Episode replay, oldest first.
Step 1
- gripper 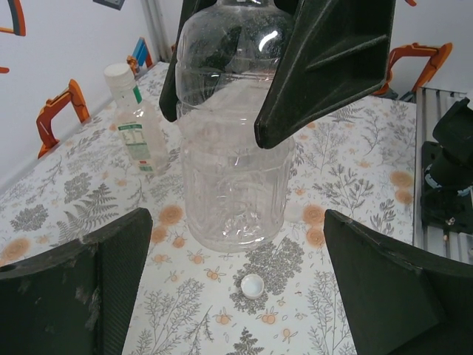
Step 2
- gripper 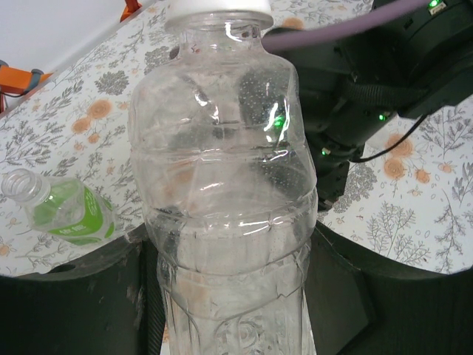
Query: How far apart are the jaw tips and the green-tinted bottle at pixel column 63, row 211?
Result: 232 mm
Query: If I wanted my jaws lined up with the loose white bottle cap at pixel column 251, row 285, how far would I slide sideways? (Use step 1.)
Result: right 23 mm
